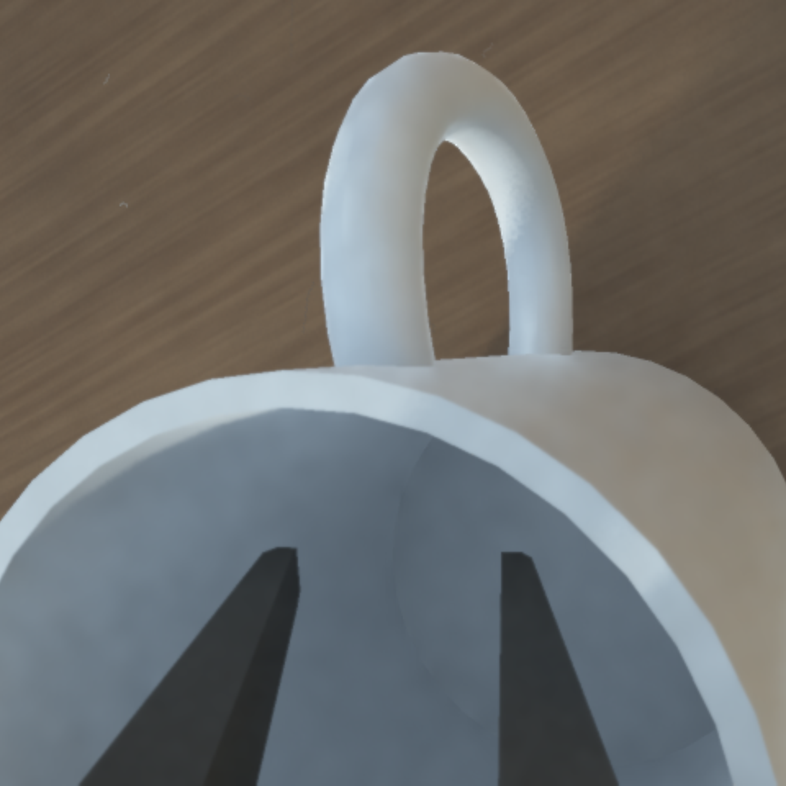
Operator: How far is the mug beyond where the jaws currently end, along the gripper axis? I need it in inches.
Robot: Approx. 3.2 inches.
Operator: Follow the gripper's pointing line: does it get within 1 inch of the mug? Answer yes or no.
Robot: No
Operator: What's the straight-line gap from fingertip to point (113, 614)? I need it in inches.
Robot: Close to 1.4 inches.
